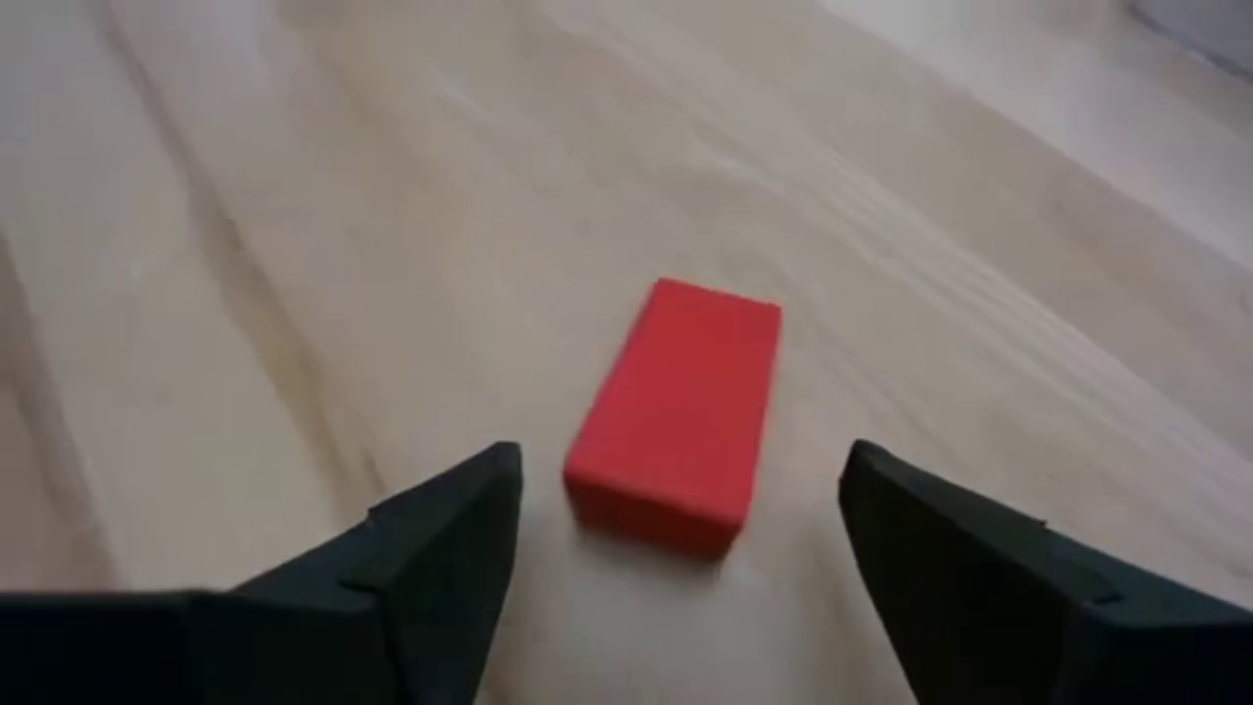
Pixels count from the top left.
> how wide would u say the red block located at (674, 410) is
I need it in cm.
roughly 3.0 cm
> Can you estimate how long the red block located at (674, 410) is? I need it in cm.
roughly 5.3 cm
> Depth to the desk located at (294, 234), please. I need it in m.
roughly 0.159 m
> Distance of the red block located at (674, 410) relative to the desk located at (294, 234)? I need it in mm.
roughly 111 mm
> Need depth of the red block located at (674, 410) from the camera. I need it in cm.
roughly 11.2 cm
